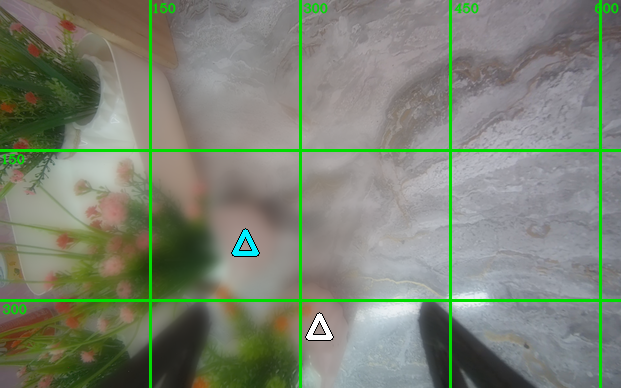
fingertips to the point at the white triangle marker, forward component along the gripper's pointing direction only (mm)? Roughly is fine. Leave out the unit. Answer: 63
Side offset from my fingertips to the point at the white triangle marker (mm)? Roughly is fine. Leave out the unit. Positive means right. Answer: 6
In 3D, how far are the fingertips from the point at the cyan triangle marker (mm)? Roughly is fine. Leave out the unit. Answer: 143
